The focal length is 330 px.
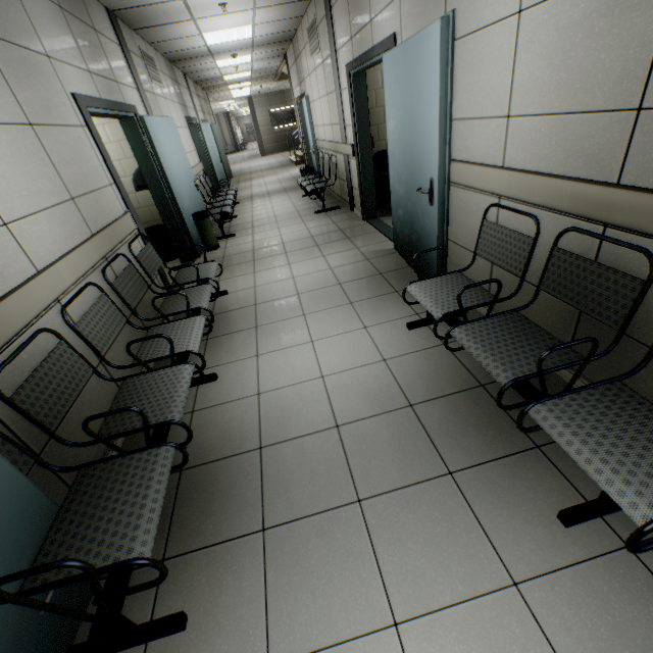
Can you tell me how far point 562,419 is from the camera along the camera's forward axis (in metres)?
1.34

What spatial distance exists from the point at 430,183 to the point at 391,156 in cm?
118

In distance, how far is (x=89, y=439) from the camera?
2.01 metres

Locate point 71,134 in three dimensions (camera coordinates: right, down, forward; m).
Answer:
(-2.10, -1.59, 2.70)

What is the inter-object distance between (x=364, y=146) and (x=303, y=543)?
5224mm

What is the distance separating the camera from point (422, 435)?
6.35ft

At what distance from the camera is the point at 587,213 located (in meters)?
1.63

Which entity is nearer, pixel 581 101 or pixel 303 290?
pixel 581 101

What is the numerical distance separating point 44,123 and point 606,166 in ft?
11.6

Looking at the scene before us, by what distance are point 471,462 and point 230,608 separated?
1.33 metres

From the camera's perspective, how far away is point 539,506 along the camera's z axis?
4.97ft

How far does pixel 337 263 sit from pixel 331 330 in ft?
5.11

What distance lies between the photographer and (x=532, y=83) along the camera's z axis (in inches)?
71.3

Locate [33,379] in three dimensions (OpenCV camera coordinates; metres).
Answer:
(-1.47, 0.26, 1.63)

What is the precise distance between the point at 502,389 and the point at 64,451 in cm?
234

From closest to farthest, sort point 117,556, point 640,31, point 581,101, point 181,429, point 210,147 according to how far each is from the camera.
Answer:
1. point 117,556
2. point 640,31
3. point 581,101
4. point 181,429
5. point 210,147

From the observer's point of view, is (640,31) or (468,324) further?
(468,324)

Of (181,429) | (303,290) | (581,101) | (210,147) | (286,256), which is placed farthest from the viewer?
(210,147)

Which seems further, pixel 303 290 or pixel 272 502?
pixel 303 290

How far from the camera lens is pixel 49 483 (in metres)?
1.66

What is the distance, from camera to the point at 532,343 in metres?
1.75

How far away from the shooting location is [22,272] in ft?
6.01

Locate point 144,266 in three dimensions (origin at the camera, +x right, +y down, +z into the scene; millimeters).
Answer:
(-1798, -589, 3223)
